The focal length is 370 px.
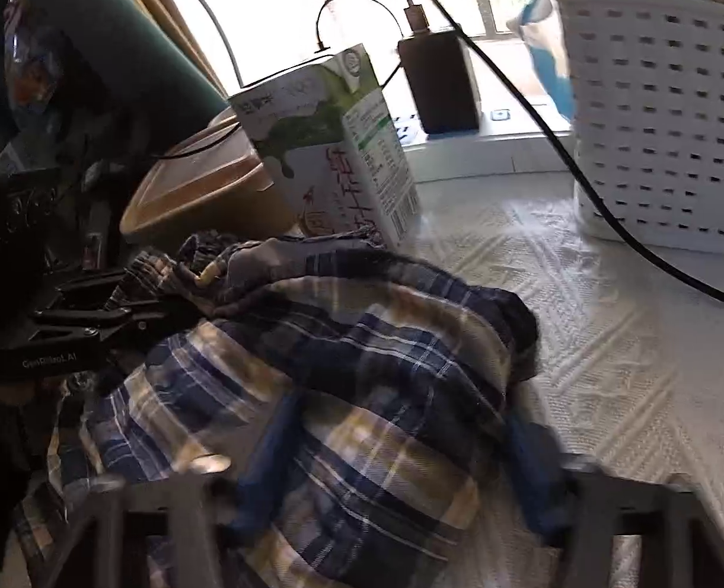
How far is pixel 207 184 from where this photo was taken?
21.9 cm

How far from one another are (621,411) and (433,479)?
0.235ft

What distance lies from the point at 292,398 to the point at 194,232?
174 mm

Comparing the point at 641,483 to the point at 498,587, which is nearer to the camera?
the point at 641,483

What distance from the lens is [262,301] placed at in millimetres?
124

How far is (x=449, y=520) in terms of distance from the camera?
0.077 meters

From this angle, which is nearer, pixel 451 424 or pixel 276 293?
pixel 451 424

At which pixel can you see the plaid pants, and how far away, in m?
[373,344], 0.097 m

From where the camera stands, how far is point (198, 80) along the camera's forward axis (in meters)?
0.296

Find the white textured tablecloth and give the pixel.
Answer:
[693,456]

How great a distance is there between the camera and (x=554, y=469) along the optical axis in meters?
0.068

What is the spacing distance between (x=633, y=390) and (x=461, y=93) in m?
0.179

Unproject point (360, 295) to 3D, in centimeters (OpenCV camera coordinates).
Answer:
(-0.1, 0.0, 10.9)

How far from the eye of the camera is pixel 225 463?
0.074 meters

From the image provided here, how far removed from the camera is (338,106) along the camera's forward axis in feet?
0.447

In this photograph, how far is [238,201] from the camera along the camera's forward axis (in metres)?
0.212

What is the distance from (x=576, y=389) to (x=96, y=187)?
1.330 ft

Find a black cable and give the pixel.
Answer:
[662, 262]

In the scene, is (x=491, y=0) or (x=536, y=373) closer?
(x=536, y=373)

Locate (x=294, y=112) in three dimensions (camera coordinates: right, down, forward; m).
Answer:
(-0.030, -0.079, 0.144)

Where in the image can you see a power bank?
(438, 77)

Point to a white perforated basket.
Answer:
[669, 130]
